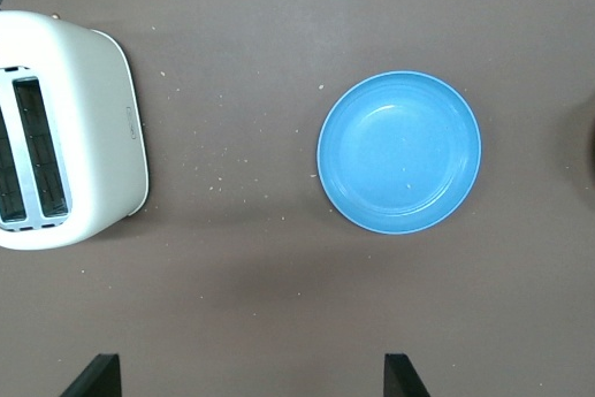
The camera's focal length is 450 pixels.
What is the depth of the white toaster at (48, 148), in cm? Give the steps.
True size ≈ 21.3 cm
Edges: (17, 12), (71, 243)
Size in the image = √((71 - 17)² + (243 - 12)²) = 237 px
Depth = focal length · true size / size in the image = 450 · 21.3 / 237 = 40.4 cm
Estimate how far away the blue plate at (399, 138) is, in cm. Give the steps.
True size ≈ 19.8 cm
Edges: (399, 71), (399, 233)
Size in the image = 233 - 71 = 162 px
Depth = focal length · true size / size in the image = 450 · 19.8 / 162 = 55.0 cm
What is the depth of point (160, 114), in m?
0.561
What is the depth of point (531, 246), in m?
0.584
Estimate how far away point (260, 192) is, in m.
0.579
